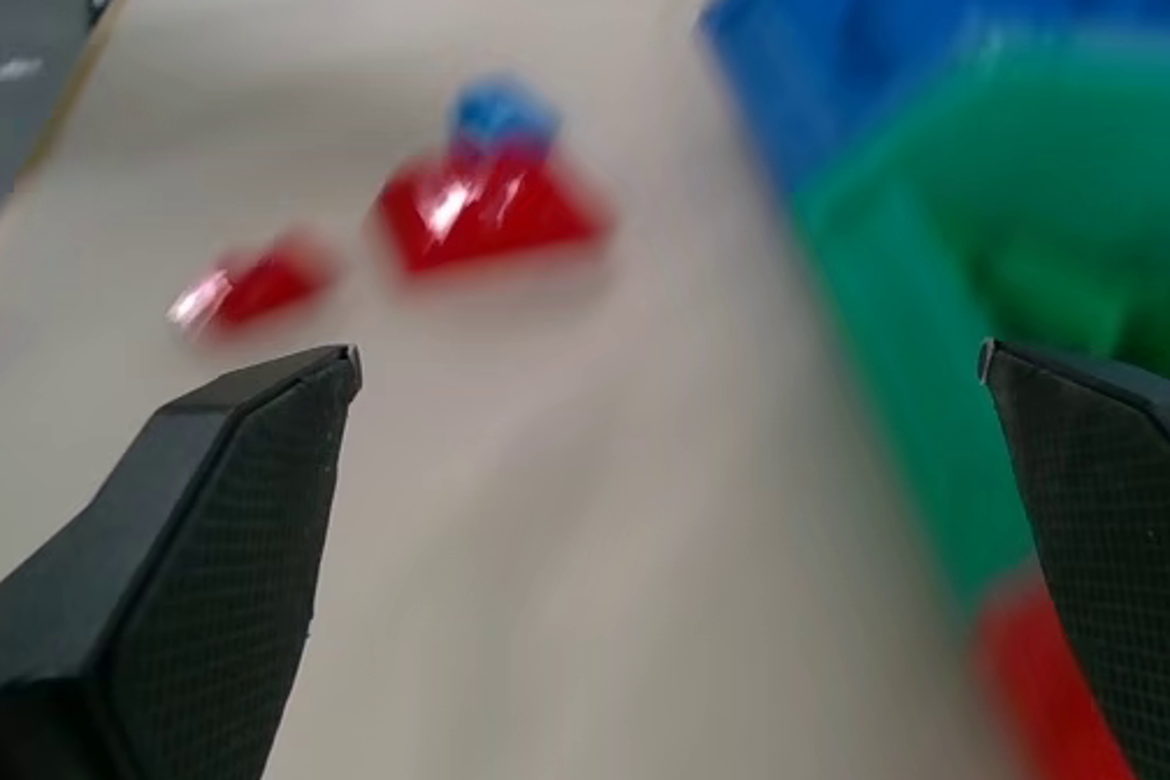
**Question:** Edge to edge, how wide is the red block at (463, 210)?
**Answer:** Around 3 cm across.

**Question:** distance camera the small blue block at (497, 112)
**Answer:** Around 30 cm.

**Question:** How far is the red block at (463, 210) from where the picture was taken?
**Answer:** 26 cm or so.

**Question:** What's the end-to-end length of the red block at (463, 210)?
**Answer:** About 6 cm.

